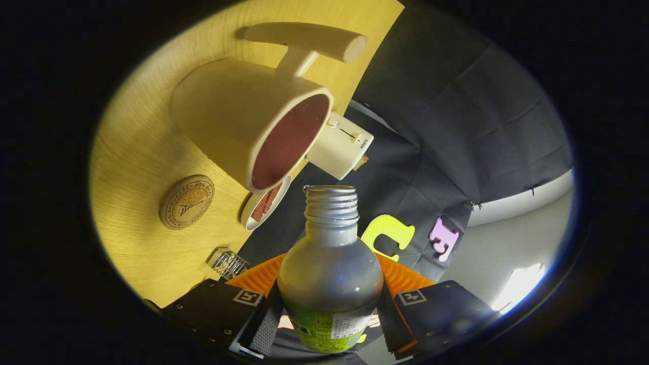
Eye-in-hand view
Which is closer to where the photo was taken from, the uncapped bottle located at (329,268) or the cup located at (253,122)?
cup
depth from camera for the spot at pixel (268,244)
[millimeters]
637
Depth of the spot at pixel (419,88) from the viewer (millimeters)?
578
Depth of the spot at pixel (257,198) minus depth of the spot at pixel (354,256) (millimeters)?
215
Distance from camera to the spot at pixel (365,190) minus distance to the spot at pixel (294,89): what is it (millimeters)?
746
